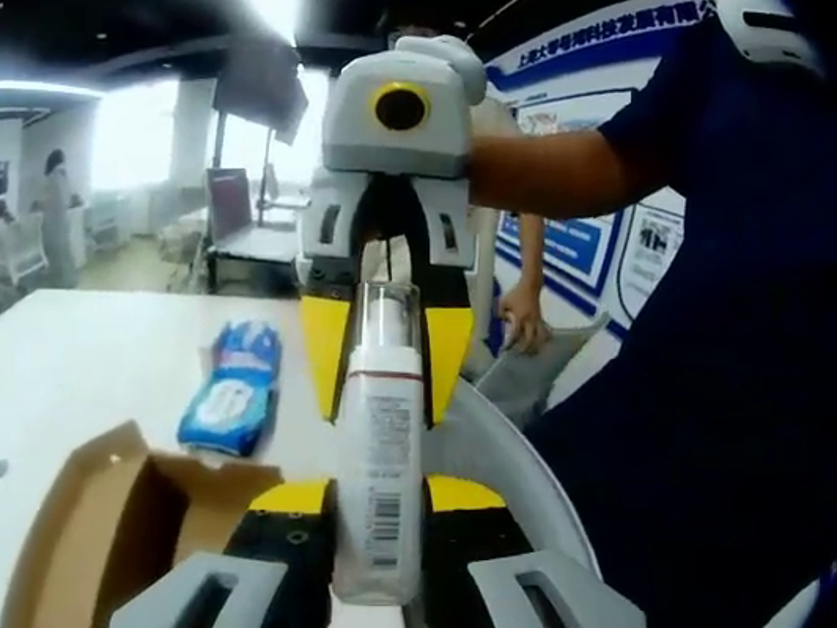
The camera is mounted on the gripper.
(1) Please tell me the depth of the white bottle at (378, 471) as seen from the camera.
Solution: 9.7 cm
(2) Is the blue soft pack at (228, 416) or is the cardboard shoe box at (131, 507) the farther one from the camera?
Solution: The blue soft pack
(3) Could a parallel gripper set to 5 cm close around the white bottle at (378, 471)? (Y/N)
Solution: Y
